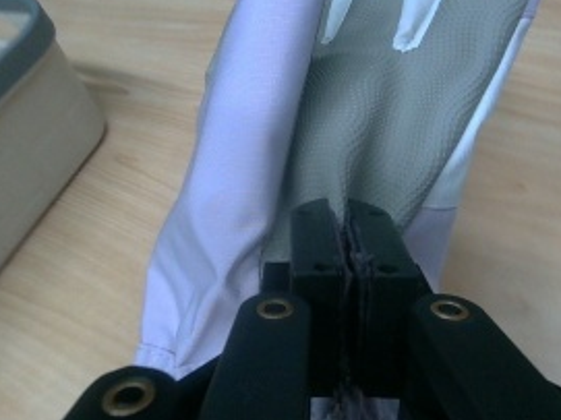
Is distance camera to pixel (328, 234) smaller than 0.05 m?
No
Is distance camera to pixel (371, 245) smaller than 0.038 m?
No
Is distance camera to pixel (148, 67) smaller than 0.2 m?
No
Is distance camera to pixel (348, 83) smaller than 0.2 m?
Yes
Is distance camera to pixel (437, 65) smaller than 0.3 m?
Yes
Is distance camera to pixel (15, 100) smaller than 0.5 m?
Yes
